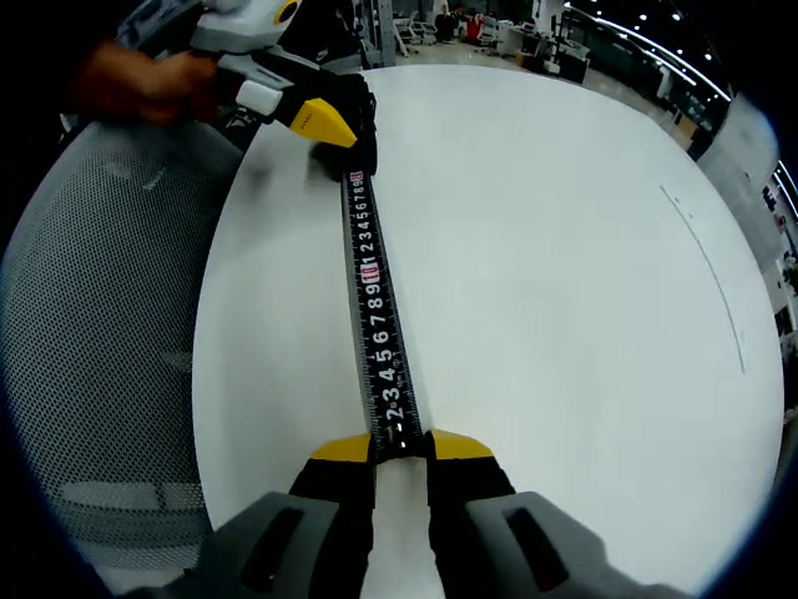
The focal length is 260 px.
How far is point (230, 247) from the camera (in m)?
0.188
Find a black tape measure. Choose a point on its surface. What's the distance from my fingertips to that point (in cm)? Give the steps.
Where the fingertips would meet: pixel (411, 429), depth ≈ 12.5 cm
Black tape measure: pixel (387, 386), depth ≈ 12.5 cm
Ahead = object depth - fingertip depth = 12.5 - 12.5 = 0.0 cm
Right of the fingertips ≈ -1.2 cm
Down from the fingertips ≈ -2.4 cm
Distance = sqrt(ahead^2 + right^2 + down^2) = sqrt(0.0^2 + (-1.2)^2 + (-2.4)^2) = 2.7 cm
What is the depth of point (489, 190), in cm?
19.8
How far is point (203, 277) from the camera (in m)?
0.178
